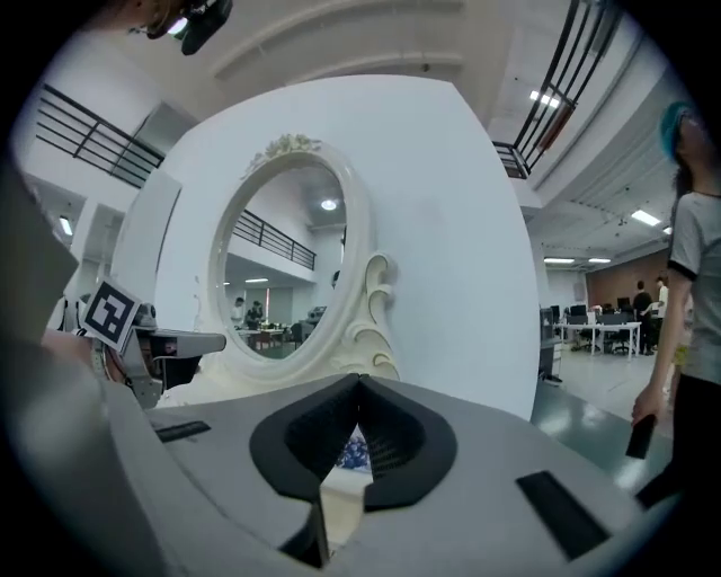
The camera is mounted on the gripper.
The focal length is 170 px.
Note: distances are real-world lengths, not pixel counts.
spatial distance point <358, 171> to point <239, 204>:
0.41 m
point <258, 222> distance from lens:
0.49 m
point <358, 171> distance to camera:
0.40 m
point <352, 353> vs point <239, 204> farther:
Point <239, 204>
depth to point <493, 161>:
0.33 m
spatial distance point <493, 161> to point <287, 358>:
0.71 m
